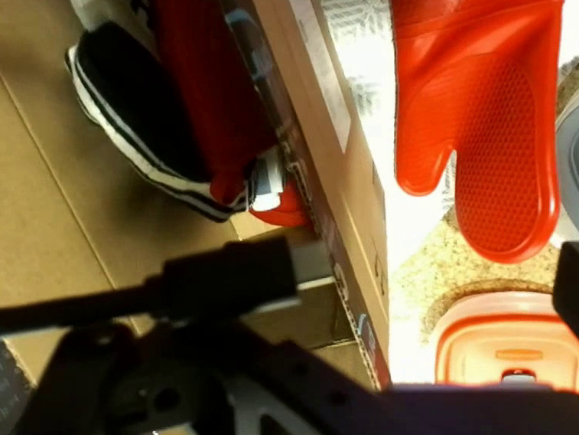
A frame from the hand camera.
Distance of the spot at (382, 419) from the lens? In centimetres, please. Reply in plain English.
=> Depth: 7.8 centimeters.
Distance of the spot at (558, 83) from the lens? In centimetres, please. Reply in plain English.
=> Depth: 51.2 centimeters.
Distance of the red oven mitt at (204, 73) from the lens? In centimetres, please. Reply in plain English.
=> Depth: 36.2 centimeters.
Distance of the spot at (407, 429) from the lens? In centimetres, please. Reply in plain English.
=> Depth: 7.6 centimeters.
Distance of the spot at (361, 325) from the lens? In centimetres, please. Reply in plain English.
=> Depth: 28.0 centimeters.
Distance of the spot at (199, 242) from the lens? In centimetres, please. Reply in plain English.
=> Depth: 51.4 centimeters.
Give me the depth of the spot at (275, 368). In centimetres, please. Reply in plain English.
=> 9.3 centimeters or so.
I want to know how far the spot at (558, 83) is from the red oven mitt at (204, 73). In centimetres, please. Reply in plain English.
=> That's roughly 34.0 centimeters.
